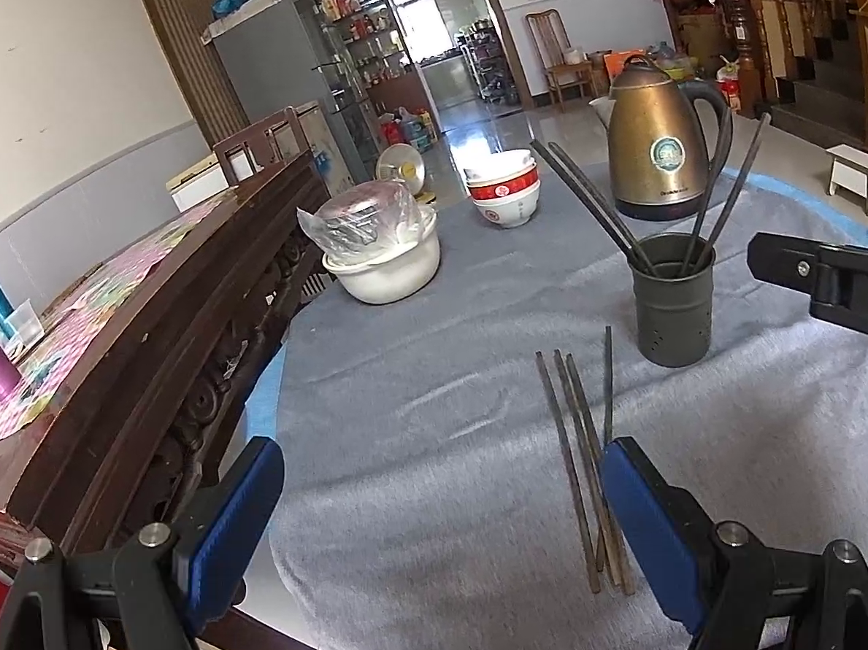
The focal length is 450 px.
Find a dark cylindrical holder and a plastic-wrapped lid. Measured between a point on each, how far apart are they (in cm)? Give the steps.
Dark cylindrical holder: at (672, 298), depth ≈ 33.0 cm
Plastic-wrapped lid: at (382, 251), depth ≈ 59.3 cm
Gap in the image plane ≈ 27.6 cm
Depth gap = 59.3 - 33.0 = 26.3 cm
Distance = sqrt(gap in the image plane^2 + depth gap^2) = sqrt(27.6^2 + 26.3^2) = 38.1 cm
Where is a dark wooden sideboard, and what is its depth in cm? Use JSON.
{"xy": [148, 331], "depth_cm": 42.9}
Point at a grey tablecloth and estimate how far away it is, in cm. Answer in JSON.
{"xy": [440, 419], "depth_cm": 43.1}
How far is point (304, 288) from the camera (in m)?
0.859
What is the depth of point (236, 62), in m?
2.435
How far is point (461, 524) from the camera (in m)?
0.326
